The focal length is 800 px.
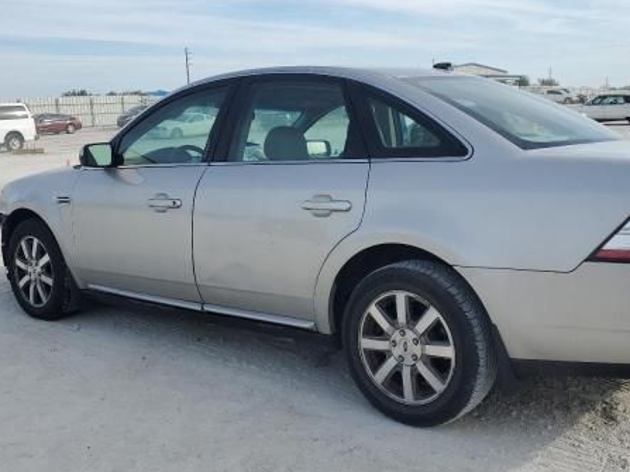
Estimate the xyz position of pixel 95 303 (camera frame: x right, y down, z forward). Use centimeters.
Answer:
(-156, 48, 577)

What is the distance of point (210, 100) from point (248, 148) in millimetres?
480

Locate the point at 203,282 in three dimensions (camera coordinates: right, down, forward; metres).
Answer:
(-0.59, 0.25, 4.32)

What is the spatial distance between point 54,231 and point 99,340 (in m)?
0.80

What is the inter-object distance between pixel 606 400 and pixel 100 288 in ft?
10.1

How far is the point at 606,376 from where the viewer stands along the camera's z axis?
3104 mm

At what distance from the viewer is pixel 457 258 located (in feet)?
10.6

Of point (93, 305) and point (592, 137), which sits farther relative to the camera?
point (93, 305)

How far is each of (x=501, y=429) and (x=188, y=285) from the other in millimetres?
1883

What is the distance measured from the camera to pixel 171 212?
4.43m

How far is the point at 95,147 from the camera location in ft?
16.3

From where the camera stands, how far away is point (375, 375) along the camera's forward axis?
3598mm

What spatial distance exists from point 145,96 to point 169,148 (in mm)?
66007

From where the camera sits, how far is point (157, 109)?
15.9 ft

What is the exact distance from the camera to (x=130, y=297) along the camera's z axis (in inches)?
191

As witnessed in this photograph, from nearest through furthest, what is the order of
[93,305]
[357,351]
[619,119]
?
[357,351] → [93,305] → [619,119]

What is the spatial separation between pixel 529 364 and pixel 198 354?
2134 millimetres

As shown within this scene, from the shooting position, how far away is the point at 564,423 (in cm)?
347

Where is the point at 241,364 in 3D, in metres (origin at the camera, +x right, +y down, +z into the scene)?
(-0.41, 0.71, 4.46)

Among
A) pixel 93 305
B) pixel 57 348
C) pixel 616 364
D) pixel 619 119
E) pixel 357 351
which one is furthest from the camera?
pixel 619 119

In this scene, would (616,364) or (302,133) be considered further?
(302,133)

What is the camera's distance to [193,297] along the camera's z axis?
445 cm

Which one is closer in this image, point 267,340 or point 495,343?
point 495,343
